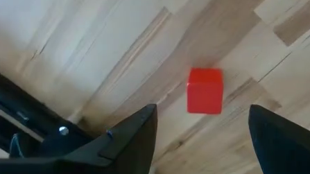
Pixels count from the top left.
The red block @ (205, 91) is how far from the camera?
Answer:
Maybe 7.1 inches.
